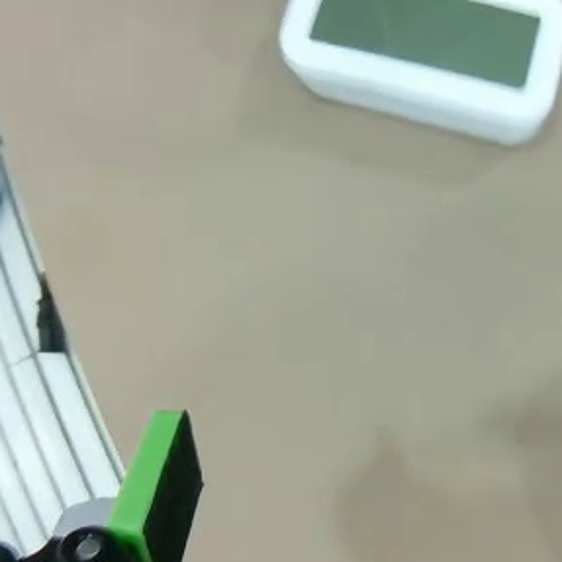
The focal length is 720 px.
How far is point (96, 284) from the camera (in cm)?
38.3
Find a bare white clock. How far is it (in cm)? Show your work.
Pixel: (427, 40)
Edges: (288, 4), (561, 74)
Size in pixels = sqrt((561 - 288)**2 + (74 - 4)**2) = 282 px
Real size ~ 13.8 cm
Depth = focal length * real size / size in pixels = 720 * 13.8 / 282 = 35.2 cm
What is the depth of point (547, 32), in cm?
32.8
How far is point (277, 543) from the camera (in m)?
0.350
